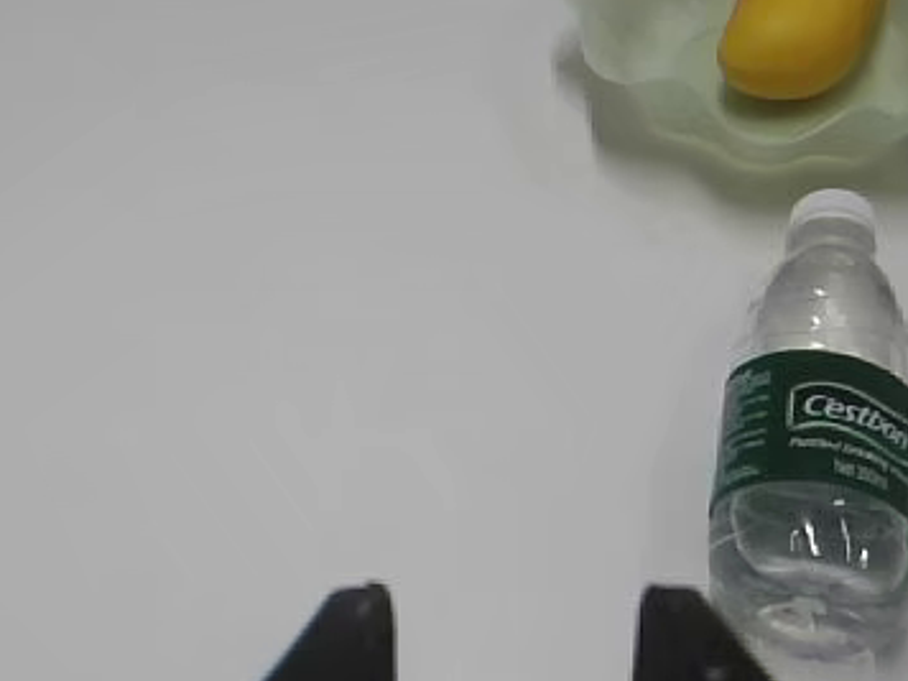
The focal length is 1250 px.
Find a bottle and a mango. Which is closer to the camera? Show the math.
Bottle: at (820, 478), depth: about 34.8 cm
Mango: at (807, 11), depth: about 54.2 cm
Compare the depths: 34.8 < 54.2
Answer: bottle
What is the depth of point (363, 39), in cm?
62.5
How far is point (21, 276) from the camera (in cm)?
51.8
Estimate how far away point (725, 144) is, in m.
0.530
